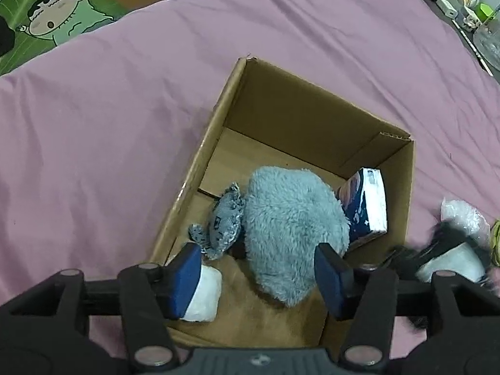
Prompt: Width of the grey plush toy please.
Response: roughly 7.4 centimeters

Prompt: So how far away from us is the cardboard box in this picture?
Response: roughly 20.8 centimeters

